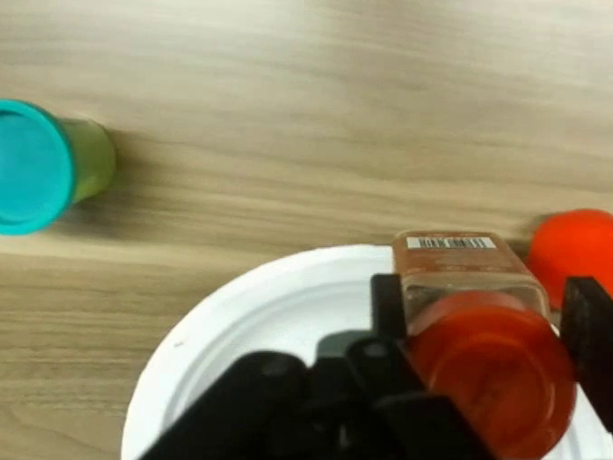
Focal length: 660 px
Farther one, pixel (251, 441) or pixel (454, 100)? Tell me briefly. Pixel (454, 100) lies farther out.
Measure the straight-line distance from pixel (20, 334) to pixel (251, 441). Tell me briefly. About 26.0 cm.
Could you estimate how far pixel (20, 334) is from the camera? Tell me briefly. Roughly 32.8 cm from the viewpoint.
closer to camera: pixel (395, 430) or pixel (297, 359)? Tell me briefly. Pixel (395, 430) is closer.
